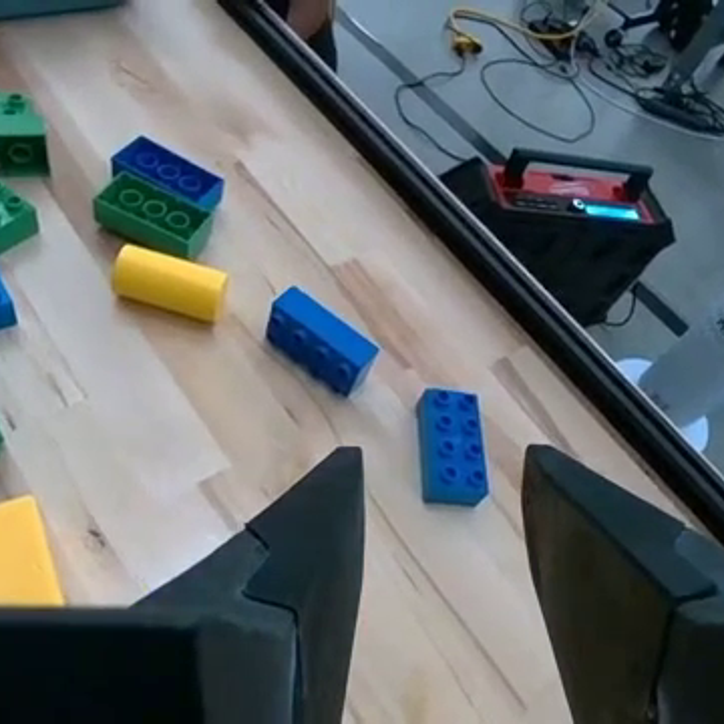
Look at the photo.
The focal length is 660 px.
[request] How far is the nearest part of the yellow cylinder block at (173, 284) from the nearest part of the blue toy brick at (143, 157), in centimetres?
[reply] 5.8 cm
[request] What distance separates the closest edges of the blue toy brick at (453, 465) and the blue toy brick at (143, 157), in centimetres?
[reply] 18.6 cm
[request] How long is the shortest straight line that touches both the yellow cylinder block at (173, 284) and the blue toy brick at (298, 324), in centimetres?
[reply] 2.7 cm
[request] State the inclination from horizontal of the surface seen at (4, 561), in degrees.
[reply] 1°
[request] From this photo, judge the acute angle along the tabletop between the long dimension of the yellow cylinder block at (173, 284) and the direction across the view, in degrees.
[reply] 9°
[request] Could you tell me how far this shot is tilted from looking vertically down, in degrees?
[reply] 38°
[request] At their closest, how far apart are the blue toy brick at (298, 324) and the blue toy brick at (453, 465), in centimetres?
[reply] 3.5 cm
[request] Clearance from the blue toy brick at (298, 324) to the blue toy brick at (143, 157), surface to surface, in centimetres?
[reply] 9.3 cm
